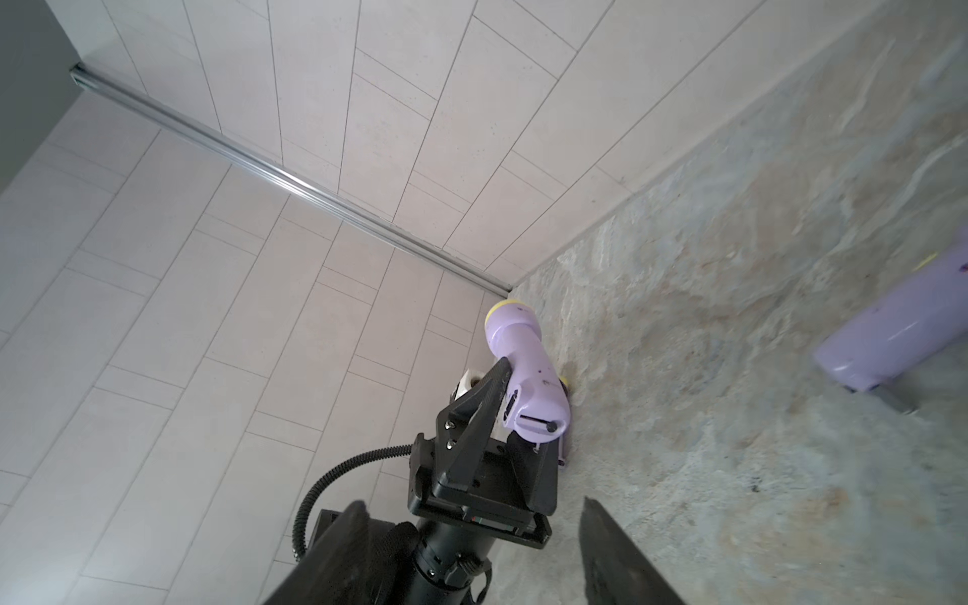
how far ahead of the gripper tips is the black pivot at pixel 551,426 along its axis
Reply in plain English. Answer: Looking down the gripper's axis, the fingertips are behind the black pivot at pixel 551,426 by 9.8 centimetres.
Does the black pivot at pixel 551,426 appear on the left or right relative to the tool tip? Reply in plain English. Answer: From the hand's current position, the black pivot at pixel 551,426 is to the right.
